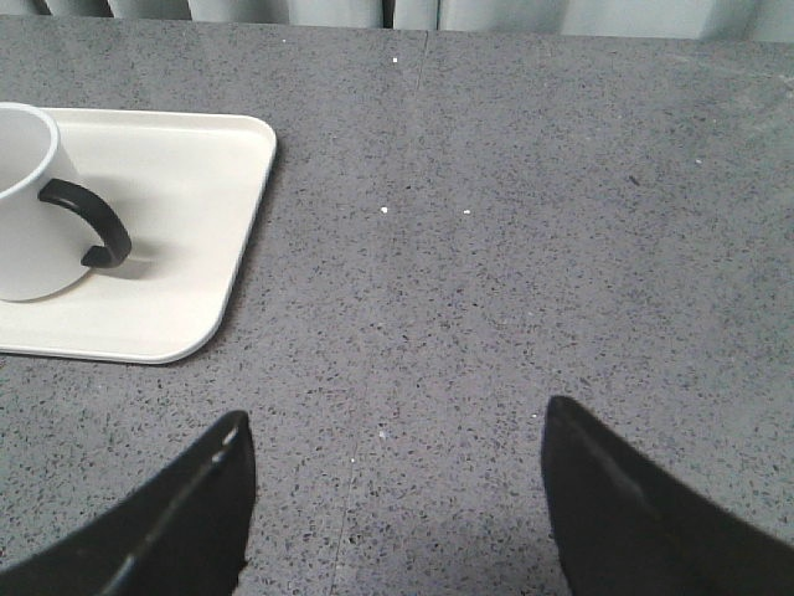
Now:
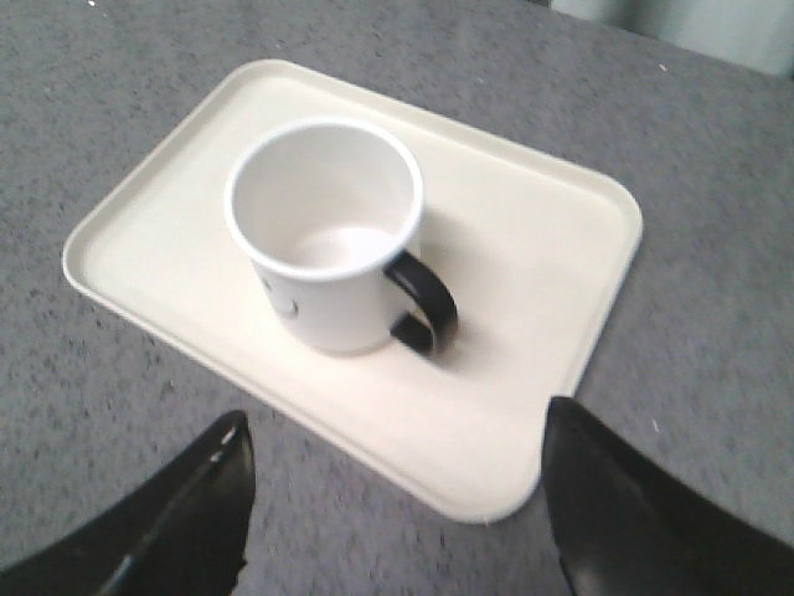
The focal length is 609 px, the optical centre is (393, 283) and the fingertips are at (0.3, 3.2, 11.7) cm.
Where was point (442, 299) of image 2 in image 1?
[104, 210]
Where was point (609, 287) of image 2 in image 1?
[258, 186]
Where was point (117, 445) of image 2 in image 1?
out of view
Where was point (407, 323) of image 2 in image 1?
[93, 250]
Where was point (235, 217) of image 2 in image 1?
out of view
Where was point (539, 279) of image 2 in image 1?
[206, 198]
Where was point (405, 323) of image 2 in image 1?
[91, 251]
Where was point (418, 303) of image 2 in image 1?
[82, 216]
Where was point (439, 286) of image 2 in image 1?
[102, 203]
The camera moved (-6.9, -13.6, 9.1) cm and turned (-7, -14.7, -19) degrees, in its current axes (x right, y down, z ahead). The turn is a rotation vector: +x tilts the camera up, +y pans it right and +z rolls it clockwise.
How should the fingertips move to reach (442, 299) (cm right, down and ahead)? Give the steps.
In image 1: (104, 210)
Lens distortion: small
Corrected for the turn = (104, 210) rotated by (7, 14.7, 19) degrees = (318, 81)
Disparity in y = 81 - 299 = -218 px
Pixels from centre = 81 - 283 = -202 px
Depth = (focal length × move down - pixels from centre × move ahead) / disparity = (609 × (-13.6) - (-202) × 9.1) / (-218) = (-8282.4 - (-1838.2)) / (-218) = -6444.2 / (-218) = 29.6 cm
Right of the camera = (x - centre x) × depth / focal length = (442 - 393) × 29.6 / 609 = 2.4 cm
Down from the camera = (y - centre y) × depth / focal length = (299 - 283) × 29.6 / 609 = 0.8 cm
Offset = (right, down, depth) - fingertips = (2.4, 0.8, 29.6) - (0.3, 3.2, 11.7) = (2.1, -2.4, 17.9) cm
Between the fingers? no
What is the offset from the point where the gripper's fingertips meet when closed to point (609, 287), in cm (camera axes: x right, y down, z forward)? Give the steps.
In image 1: (258, 186)
Lens distortion: small
Corrected for the turn = (258, 186) rotated by (7, 14.7, 19) degrees = (464, 97)
Disparity in y = 97 - 287 = -190 px
Pixels from centre = 97 - 283 = -186 px
Depth = (focal length × move down - pixels from centre × move ahead) / disparity = (609 × (-13.6) - (-186) × 9.1) / (-190) = (-8282.4 - (-1692.6)) / (-190) = -6589.8 / (-190) = 34.7 cm
Right of the camera = (x - centre x) × depth / focal length = (609 - 393) × 34.7 / 609 = 12.3 cm
Down from the camera = (y - centre y) × depth / focal length = (287 - 283) × 34.7 / 609 = 0.2 cm
Offset = (right, down, depth) - fingertips = (12.3, 0.2, 34.7) - (0.3, 3.2, 11.7) = (12.0, -3.0, 23.0) cm
Between the fingers? no
